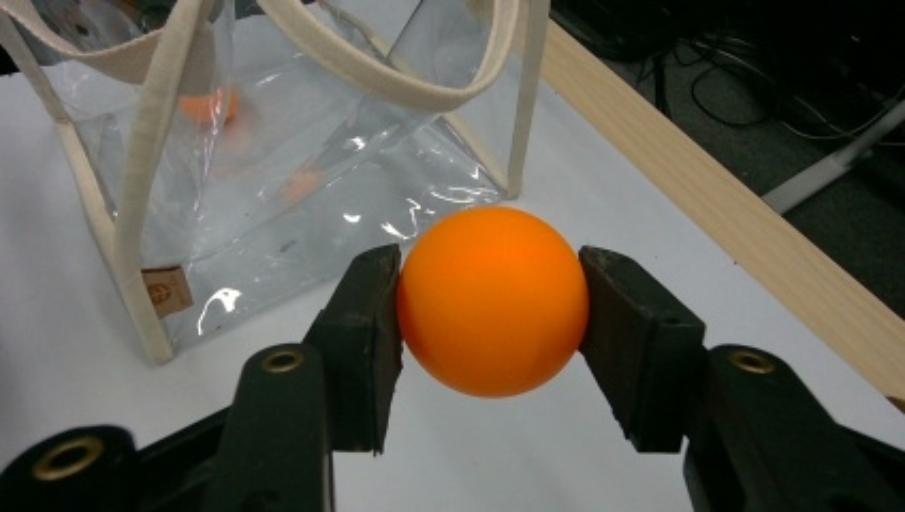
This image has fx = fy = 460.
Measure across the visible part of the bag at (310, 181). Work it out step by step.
True size ≈ 29.0 cm
Opposite edges: (77, 181), (519, 181)
Size in pixels = 519 - 77 = 442 px
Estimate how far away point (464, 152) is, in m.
0.354
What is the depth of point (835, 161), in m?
1.314
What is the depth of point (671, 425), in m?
0.074
